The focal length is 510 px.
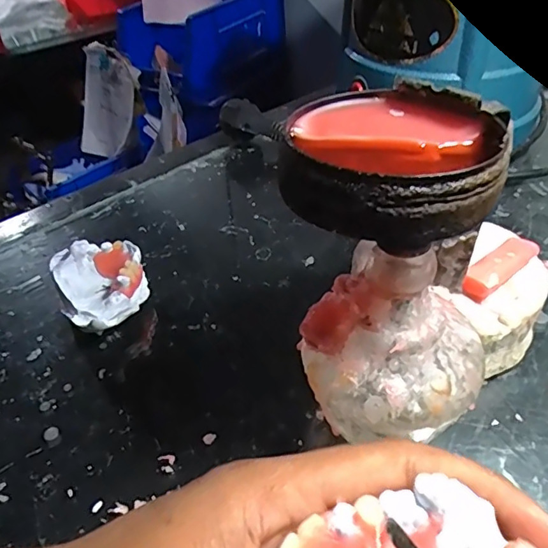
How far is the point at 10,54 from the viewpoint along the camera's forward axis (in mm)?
746

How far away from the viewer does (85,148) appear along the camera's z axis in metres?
0.704

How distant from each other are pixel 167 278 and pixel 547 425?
0.734 ft

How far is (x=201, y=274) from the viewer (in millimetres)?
329

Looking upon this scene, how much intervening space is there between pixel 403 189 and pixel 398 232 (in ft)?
0.045

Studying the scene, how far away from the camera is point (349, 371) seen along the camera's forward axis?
0.198 metres

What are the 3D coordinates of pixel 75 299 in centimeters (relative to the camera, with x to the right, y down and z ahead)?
(-11.4, 1.4, 29.4)

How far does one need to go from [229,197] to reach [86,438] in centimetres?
21.3

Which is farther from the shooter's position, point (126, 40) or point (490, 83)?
point (126, 40)

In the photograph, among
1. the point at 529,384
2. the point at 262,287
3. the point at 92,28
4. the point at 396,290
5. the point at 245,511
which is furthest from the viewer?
the point at 92,28

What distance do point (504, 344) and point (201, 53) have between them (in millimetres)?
512

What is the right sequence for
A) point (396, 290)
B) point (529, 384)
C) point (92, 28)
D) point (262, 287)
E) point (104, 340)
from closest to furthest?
1. point (396, 290)
2. point (529, 384)
3. point (104, 340)
4. point (262, 287)
5. point (92, 28)

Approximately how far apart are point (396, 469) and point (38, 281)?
26.8cm

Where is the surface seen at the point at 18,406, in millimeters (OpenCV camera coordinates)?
(-129, 67, 257)

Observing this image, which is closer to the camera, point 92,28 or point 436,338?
point 436,338

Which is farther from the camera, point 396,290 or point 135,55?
point 135,55

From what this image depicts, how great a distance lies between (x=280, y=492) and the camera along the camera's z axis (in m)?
0.132

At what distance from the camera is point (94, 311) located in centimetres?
28.3

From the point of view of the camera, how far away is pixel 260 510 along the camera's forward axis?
12.9cm

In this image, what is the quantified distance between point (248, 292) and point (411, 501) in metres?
0.198

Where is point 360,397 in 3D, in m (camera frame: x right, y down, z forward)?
(0.033, 0.047, 0.194)

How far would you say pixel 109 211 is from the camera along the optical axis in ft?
1.276

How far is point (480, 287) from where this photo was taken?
0.243 meters
